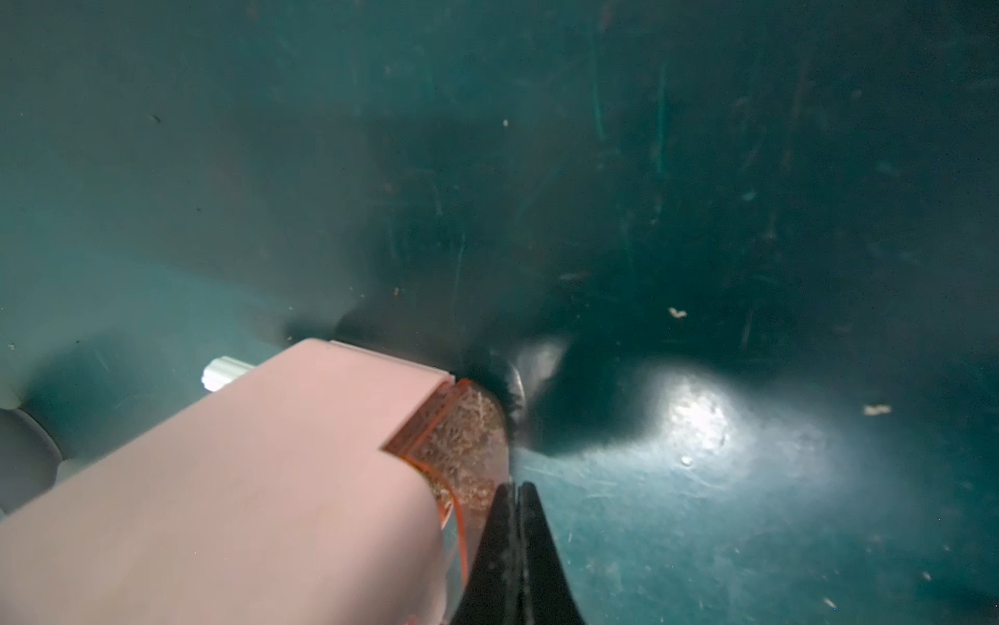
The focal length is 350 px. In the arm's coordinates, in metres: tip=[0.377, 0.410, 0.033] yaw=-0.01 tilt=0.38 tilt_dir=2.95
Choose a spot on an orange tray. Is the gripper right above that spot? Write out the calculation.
Orange tray: at (460, 432)
Where the gripper would land: (522, 466)
Offset right in the image ~ -0.012 m
Offset up in the image ~ 0.021 m
Image right, in the arm's axes = (cos(yaw), sin(yaw)) = (cos(-0.01), sin(-0.01)) = (1.000, -0.010)
Image up, in the arm's axes = (-sin(yaw), cos(yaw)) = (0.010, 1.000)
Move = offset right * image right + offset up * image up = -0.012 * (1.000, -0.010) + 0.021 * (0.010, 1.000) = (-0.012, 0.021) m
Target = tip + move = (0.377, 0.410) + (-0.012, 0.021) = (0.365, 0.431) m
Length of the move = sqrt((-0.012)**2 + 0.021**2) = 0.024 m
Lined up (within 0.02 m)? 0.024 >= 0.02, so no
